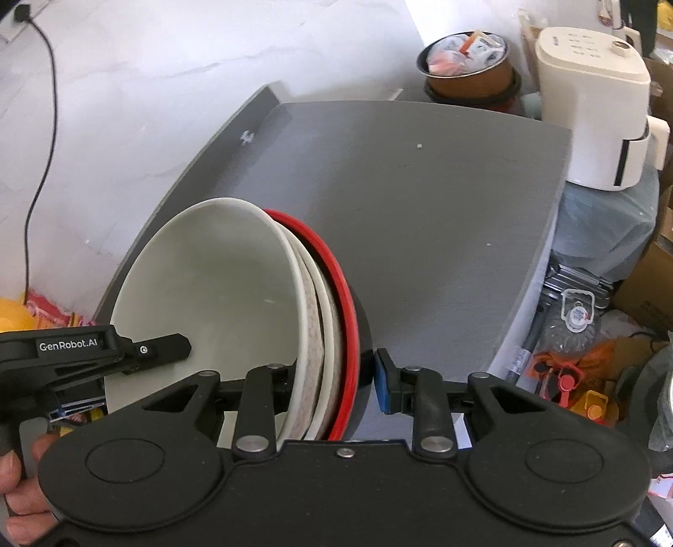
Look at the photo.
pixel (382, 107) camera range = 37.0 centimetres
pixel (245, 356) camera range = 17.9 centimetres
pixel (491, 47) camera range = 50.3 centimetres
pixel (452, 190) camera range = 25.9 centimetres
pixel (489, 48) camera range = 50.5 centimetres
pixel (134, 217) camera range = 43.6 centimetres
